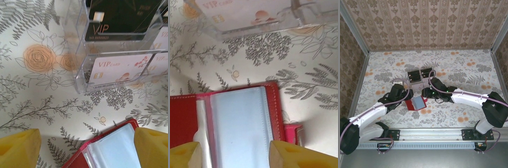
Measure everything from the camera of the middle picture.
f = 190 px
1. What is the two-direction offset between the gripper axis and the pale cards at pixel (246, 2)?
Options: 0.4 in to the right and 2.3 in down | 0.4 in to the right and 2.3 in up
0.4 in to the right and 2.3 in up
2. what depth is the wallet at pixel (172, 121) at
Options: 15.5 in | 8.1 in
8.1 in
3. In image terms, is the wallet at pixel (172, 121) left of the end effector?
Options: Yes | No
Yes
4. Tell me the distance between the camera and the pale cards at pixel (246, 2).
Options: 1.4 in | 2.4 in | 6.6 in | 4.0 in
6.6 in
